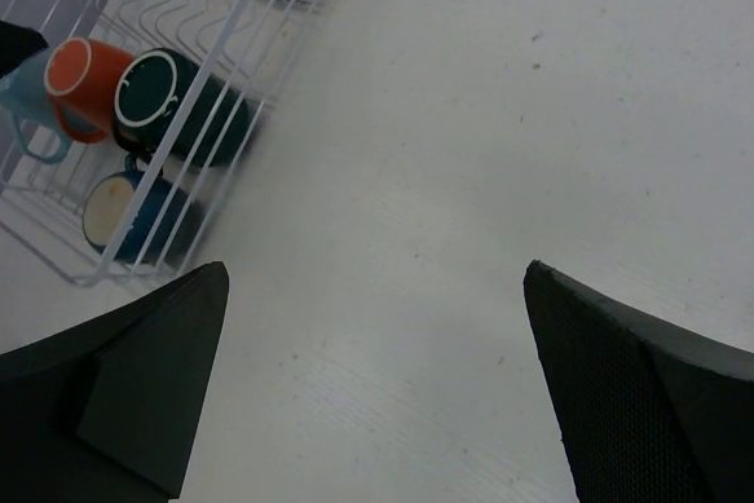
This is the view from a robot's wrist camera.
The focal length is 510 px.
How far is the orange cup at (84,69) from the end of the gripper fingers? [mm] Return JSON.

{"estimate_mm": 400}

Which way, and how far, should the hand shift sideways to be centered on the dark green mug at (153,85)? [mm] Return JSON. Use signs: + is right.

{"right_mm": -186}

how far ahead of the gripper tips is the navy mug at (110,198) along its axis
[mm] Return JSON.

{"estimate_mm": 199}

how far sideways is the navy mug at (110,198) from the tool tip
[mm] Return JSON. Positive means right.

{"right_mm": -230}

Please estimate how far the dark green mug at (153,85) lies ahead of the gripper tips along its pointing axis. [mm] Return JSON.

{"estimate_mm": 260}

